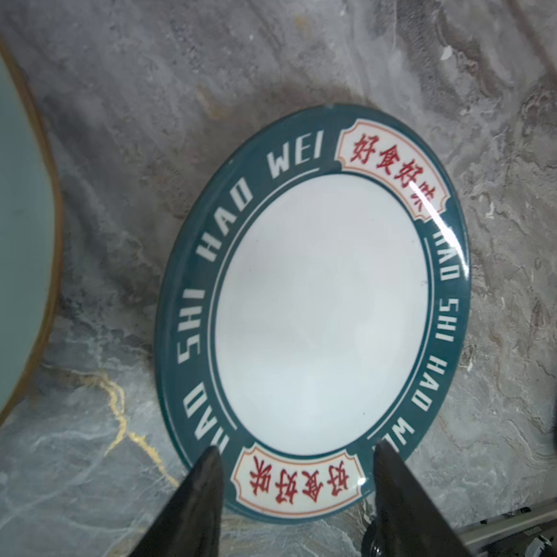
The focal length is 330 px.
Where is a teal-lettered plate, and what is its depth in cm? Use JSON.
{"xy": [312, 318], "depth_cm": 18.3}
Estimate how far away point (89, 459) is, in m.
0.133
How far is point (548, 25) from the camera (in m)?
0.277
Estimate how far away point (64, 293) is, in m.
0.122
